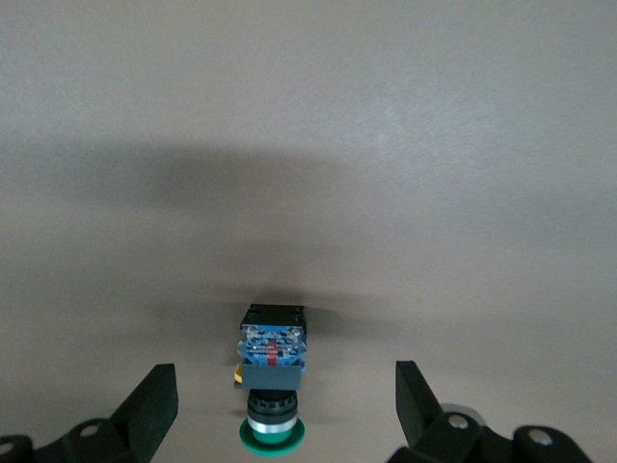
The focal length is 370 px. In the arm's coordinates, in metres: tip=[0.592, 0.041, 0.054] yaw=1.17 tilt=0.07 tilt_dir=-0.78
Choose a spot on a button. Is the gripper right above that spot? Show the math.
Button: pixel (272, 381)
Spot straight below the gripper: (291, 335)
Error right in the picture ≈ -0.010 m
Error up in the picture ≈ -0.025 m
Picture right, in the arm's axes = (cos(yaw), sin(yaw)) = (cos(1.17), sin(1.17)) = (0.390, 0.921)
Picture up, in the arm's axes = (-sin(yaw), cos(yaw)) = (-0.921, 0.390)
Move = error right · picture right + error up · picture up = -0.010 · (0.390, 0.921) + (-0.025) · (-0.921, 0.390) = (0.019, -0.019) m
New position = tip + move = (0.592, 0.041) + (0.019, -0.019) = (0.611, 0.022) m
Length of the move = √(0.019² + (-0.019)²) = 0.027 m
Lined up (within 0.02 m)? 0.027 ≥ 0.02, so no
